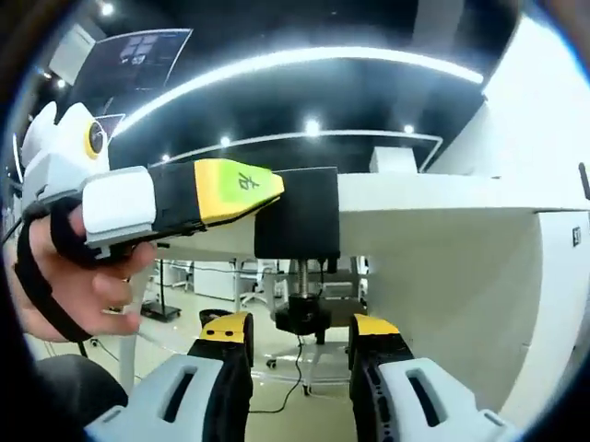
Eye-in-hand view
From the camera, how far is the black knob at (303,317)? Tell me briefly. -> Estimated at 0.09 metres.
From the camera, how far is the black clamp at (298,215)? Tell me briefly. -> Estimated at 0.11 metres.
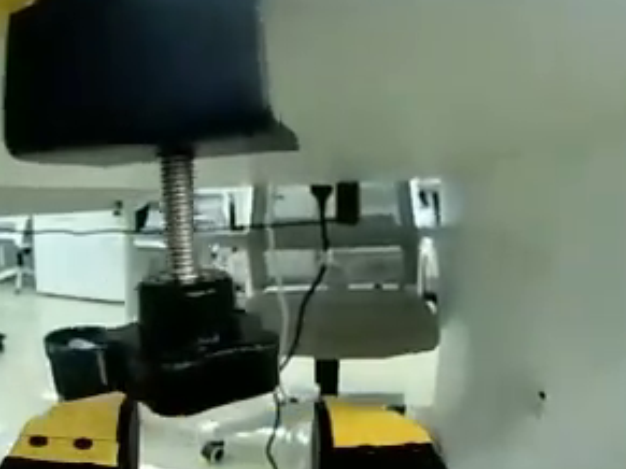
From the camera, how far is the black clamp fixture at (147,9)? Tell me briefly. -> Estimated at 0.06 metres.
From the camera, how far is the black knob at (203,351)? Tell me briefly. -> Estimated at 0.08 metres.
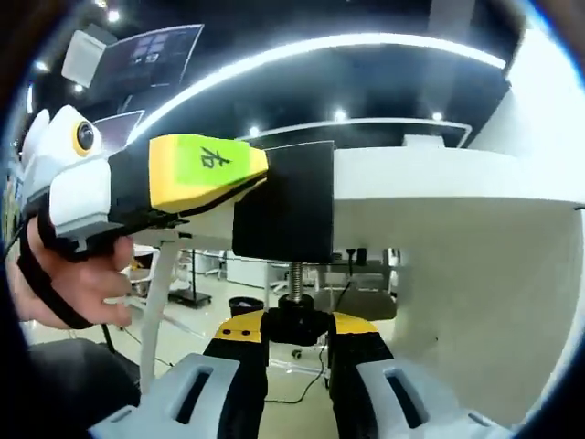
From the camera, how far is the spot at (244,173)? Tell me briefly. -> Estimated at 0.07 metres.
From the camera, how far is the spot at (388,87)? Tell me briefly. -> Estimated at 2.19 metres.
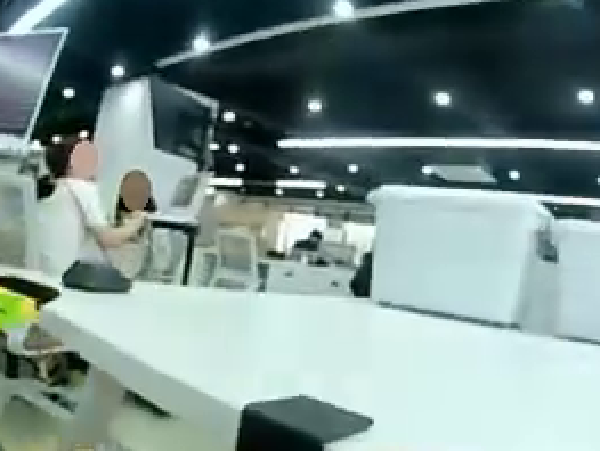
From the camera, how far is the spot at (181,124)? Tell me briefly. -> Estimated at 2.27 metres.
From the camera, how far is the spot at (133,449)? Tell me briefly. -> Estimated at 1.48 metres.
